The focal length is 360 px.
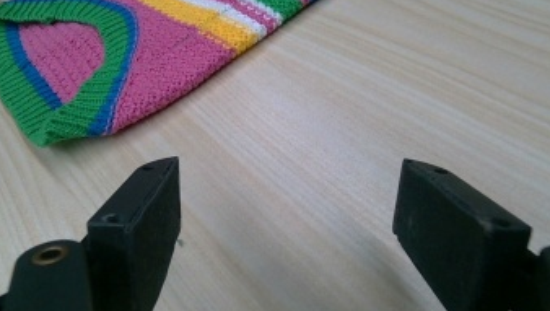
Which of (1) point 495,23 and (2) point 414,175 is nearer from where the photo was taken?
(2) point 414,175

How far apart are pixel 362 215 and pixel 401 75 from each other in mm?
68

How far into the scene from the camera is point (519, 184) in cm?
12.6

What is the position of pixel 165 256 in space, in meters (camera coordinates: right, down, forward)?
(-0.026, 0.023, 0.081)

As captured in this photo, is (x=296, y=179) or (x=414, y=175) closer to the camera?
(x=414, y=175)

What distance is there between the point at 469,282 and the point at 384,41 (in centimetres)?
12.7

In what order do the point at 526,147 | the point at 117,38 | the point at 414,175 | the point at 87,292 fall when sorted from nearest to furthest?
1. the point at 87,292
2. the point at 414,175
3. the point at 526,147
4. the point at 117,38

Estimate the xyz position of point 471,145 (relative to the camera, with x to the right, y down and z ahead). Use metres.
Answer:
(0.073, -0.004, 0.136)

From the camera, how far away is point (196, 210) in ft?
0.45

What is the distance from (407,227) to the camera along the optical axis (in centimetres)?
9.2

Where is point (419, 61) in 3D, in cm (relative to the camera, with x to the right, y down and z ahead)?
(6.3, -4.2, 16.0)

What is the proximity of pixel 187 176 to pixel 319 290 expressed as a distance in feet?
0.22

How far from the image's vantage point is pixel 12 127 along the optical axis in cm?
17.5

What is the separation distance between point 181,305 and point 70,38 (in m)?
0.17

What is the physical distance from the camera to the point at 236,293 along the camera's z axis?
0.12 meters

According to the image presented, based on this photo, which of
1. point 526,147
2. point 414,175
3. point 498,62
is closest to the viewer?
point 414,175

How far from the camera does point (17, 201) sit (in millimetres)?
151

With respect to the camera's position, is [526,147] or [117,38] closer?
[526,147]

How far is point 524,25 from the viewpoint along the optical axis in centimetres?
16.2

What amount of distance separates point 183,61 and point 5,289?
12.2 cm

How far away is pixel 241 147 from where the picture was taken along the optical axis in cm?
14.9

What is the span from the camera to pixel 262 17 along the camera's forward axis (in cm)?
17.8

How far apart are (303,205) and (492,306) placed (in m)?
0.07
